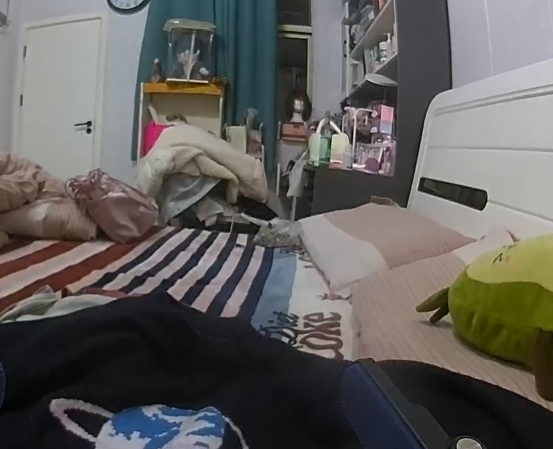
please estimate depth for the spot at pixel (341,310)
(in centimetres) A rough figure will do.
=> 84 centimetres
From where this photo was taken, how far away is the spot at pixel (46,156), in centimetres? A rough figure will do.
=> 315 centimetres
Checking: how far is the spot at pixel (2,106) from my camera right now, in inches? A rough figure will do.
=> 115 inches
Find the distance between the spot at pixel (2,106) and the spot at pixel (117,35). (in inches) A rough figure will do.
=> 49 inches
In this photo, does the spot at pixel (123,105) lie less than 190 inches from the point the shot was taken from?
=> yes
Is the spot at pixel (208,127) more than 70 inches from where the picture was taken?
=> yes
